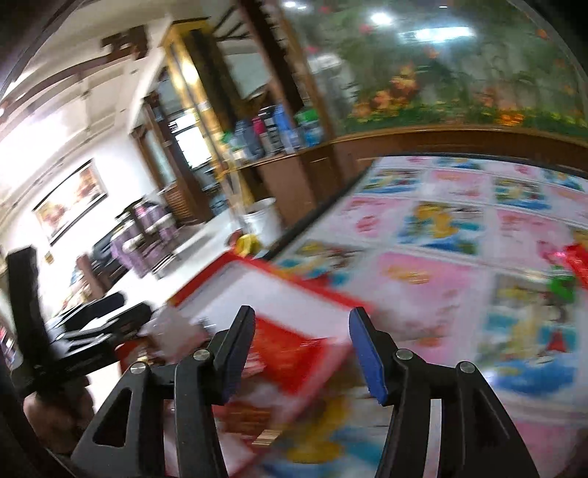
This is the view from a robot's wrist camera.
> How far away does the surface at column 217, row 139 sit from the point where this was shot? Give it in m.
1.845
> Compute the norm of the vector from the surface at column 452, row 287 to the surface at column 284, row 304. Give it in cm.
19.0
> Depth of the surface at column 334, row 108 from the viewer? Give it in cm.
123.4
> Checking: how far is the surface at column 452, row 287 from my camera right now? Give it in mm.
198
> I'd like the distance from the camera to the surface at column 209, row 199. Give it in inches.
144.9
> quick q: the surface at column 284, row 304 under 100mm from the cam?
No
